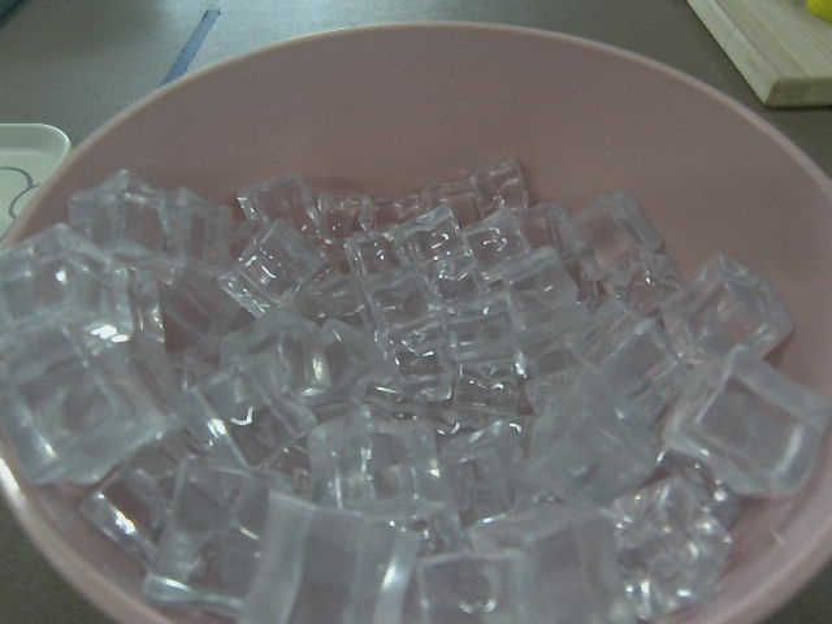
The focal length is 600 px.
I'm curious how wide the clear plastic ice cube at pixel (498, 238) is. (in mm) 18
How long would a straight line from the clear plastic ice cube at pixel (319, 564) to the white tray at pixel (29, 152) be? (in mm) 318
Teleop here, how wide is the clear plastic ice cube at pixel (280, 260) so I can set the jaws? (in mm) 20
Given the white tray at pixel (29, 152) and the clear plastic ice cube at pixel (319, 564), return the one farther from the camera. white tray
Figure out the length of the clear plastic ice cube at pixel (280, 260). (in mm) 29
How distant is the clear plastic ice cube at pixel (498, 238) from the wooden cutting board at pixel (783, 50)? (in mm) 275
